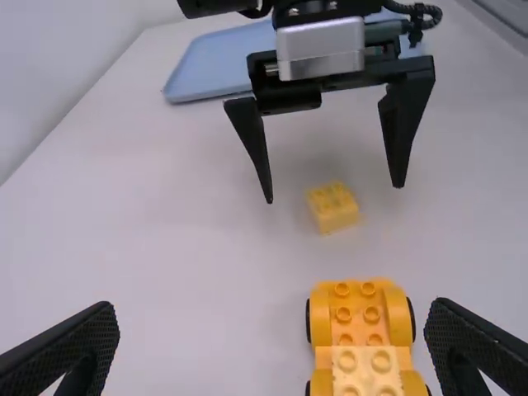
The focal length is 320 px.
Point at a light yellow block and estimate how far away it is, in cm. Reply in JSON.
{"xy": [334, 208], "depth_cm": 25.4}
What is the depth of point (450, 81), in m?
0.388
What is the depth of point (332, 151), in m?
0.335
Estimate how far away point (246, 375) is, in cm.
19.8
